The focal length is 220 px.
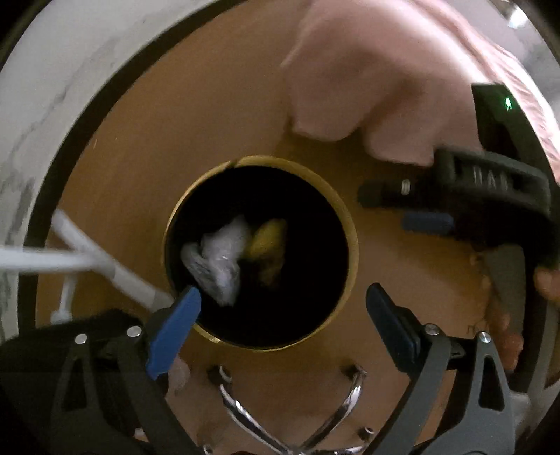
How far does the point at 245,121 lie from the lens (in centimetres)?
29.2

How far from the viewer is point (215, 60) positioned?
0.315 meters

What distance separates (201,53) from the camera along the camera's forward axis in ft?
1.057

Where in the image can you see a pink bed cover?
(367,80)

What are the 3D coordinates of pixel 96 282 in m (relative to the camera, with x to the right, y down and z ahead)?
(-0.269, 0.077, 0.226)

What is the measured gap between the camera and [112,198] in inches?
9.90

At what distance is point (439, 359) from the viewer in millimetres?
49

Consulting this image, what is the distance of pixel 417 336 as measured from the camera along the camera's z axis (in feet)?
0.214

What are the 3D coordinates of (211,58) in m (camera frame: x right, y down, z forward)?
(-0.137, -0.347, 0.317)

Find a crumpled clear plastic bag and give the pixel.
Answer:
[218, 260]

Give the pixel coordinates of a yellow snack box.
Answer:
(268, 242)

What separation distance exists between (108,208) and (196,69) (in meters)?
0.301

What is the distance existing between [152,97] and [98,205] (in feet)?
0.727

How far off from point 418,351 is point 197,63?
1.671 ft

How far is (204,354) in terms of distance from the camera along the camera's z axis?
0.686 feet

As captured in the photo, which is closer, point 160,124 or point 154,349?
point 154,349

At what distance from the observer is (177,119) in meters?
0.288

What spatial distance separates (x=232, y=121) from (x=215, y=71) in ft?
0.464

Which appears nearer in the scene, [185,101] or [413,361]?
[413,361]
